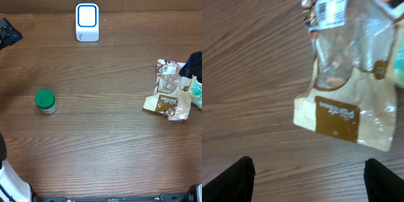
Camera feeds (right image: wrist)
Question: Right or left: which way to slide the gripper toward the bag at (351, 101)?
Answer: Looks like right.

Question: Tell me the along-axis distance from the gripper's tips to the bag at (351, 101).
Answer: About 0.146 meters.

